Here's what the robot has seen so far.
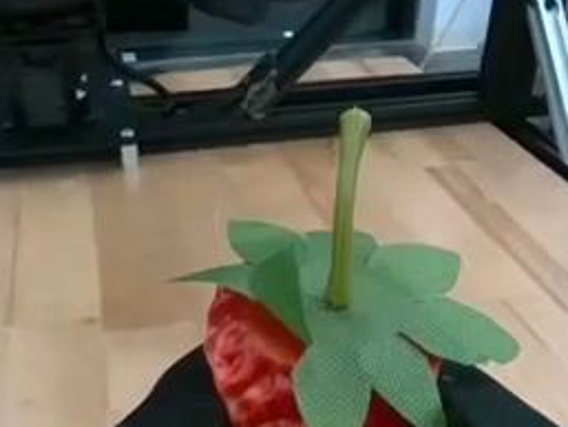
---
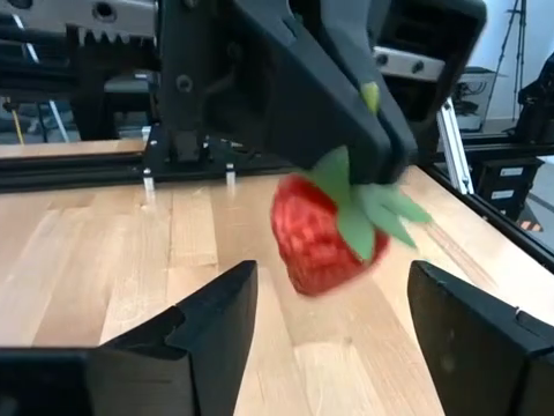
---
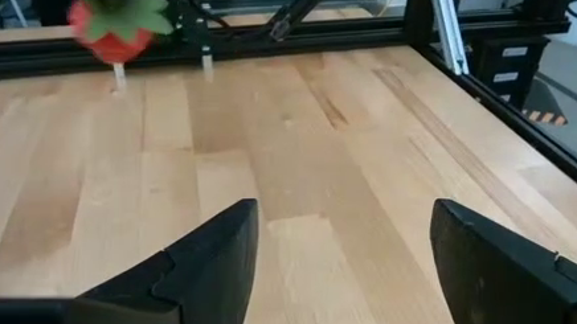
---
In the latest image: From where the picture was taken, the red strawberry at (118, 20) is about 6.9 inches away.
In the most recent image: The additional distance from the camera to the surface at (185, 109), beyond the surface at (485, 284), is 15.3 inches.
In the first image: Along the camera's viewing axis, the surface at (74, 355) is 13.2 inches out.
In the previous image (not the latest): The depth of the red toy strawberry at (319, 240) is 3.4 inches.
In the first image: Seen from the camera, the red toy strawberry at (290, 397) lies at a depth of 3.2 inches.
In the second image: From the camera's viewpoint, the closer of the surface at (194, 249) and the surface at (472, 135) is the surface at (194, 249).
